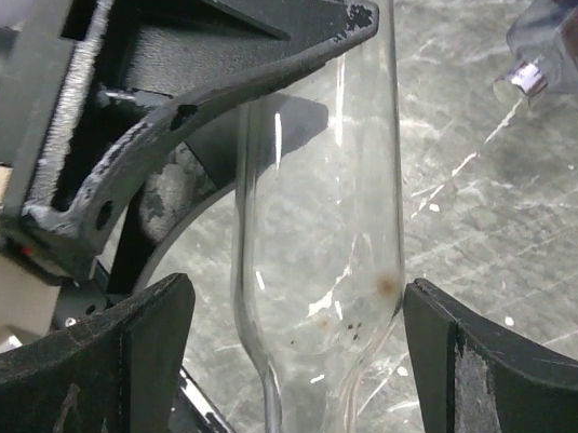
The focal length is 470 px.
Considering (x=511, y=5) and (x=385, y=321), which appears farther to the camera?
(x=511, y=5)

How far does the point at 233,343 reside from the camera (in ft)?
1.345

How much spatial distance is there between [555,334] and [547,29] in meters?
0.231

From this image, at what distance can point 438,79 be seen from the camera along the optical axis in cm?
44.2

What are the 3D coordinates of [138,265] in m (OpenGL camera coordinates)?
(-0.057, -0.019, -0.182)

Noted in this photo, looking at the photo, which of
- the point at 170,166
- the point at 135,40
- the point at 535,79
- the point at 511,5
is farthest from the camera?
the point at 511,5

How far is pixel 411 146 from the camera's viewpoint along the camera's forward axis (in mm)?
428

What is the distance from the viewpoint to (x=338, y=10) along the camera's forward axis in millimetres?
156

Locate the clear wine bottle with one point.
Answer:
[320, 253]

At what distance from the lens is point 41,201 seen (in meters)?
0.107

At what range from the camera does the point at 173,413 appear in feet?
1.322

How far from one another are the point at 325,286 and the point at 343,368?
2.6 centimetres

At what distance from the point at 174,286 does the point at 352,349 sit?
0.058 m

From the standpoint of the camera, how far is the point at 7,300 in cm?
13.3

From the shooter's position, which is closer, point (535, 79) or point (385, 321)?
point (385, 321)

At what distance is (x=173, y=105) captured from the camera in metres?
0.124

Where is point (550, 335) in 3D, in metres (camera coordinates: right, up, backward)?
(0.207, -0.094, -0.355)

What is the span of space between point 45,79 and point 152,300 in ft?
0.195
